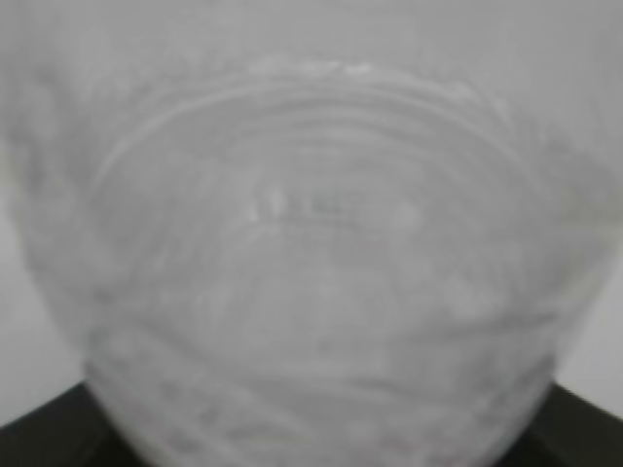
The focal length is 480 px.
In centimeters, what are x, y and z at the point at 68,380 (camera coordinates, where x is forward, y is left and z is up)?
(30.5, 15.5, -10.5)

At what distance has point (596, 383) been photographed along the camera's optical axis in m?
0.304

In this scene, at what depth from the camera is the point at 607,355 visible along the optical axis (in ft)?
1.056

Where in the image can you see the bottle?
[311,273]

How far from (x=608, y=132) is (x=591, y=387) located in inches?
8.25

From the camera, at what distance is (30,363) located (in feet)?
1.039

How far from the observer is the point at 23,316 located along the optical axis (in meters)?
0.350

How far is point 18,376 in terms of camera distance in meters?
0.308

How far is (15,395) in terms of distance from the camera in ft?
0.970

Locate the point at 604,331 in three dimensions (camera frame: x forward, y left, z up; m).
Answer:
(0.340, -0.206, -0.081)

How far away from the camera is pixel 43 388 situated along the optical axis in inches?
11.83

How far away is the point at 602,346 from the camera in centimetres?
32.8
